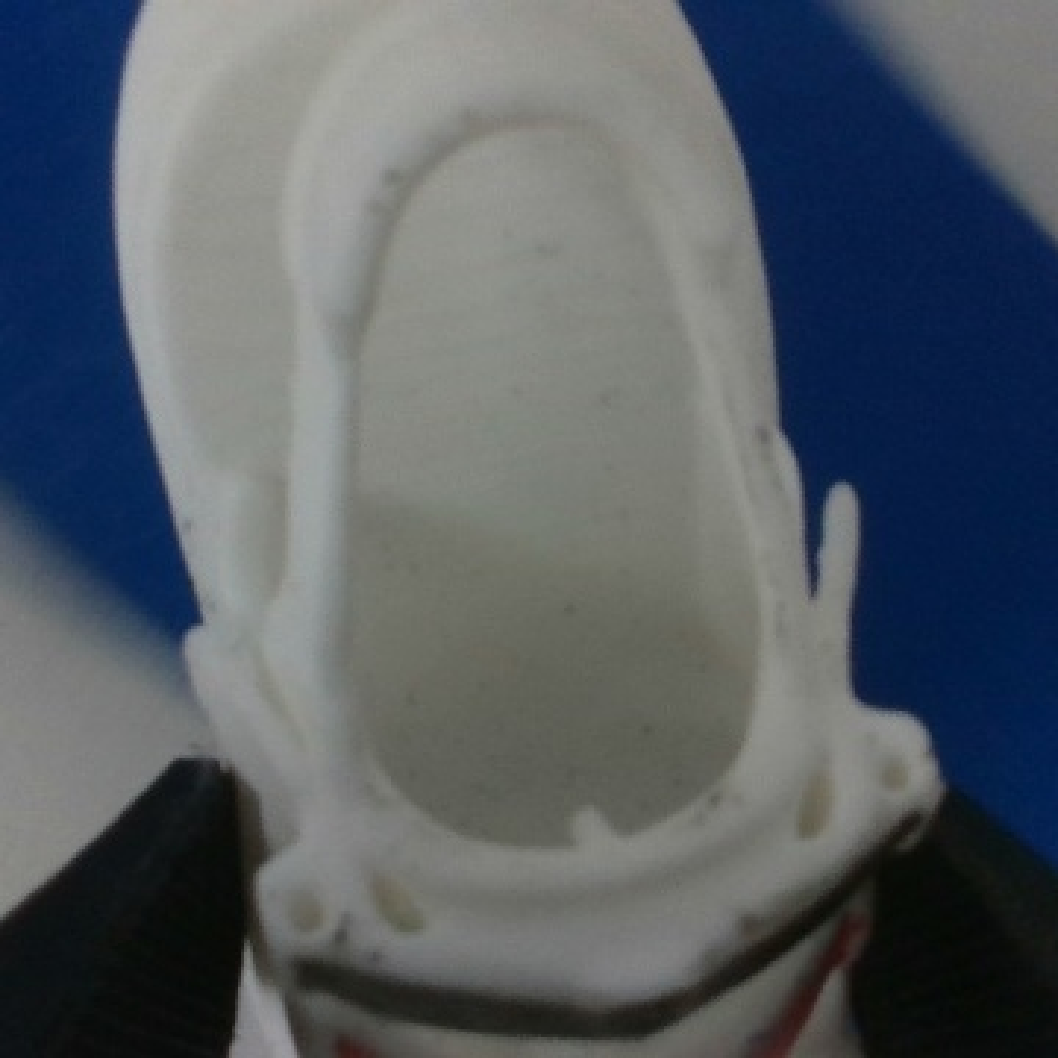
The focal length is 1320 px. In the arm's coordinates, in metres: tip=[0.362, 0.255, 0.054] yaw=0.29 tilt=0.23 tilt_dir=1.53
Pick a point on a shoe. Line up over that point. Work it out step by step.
Shoe: pixel (501, 501)
Going straight down, the gripper lands at: (532, 894)
Offset right in the picture ≈ -0.001 m
Offset up in the picture ≈ 0.034 m
Picture right, in the arm's axes = (cos(yaw), sin(yaw)) = (cos(0.29), sin(0.29)) = (0.958, 0.286)
Picture up, in the arm's axes = (-sin(yaw), cos(yaw)) = (-0.286, 0.958)
Move = offset right × picture right + offset up × picture up = -0.001 × (0.958, 0.286) + 0.034 × (-0.286, 0.958) = (-0.011, 0.032) m
New position = tip + move = (0.362, 0.255) + (-0.011, 0.032) = (0.351, 0.287) m
Distance to move = √((-0.011)² + 0.032²) = 0.034 m
Lined up already (within 0.02 m)? 0.034 ≥ 0.02, so no
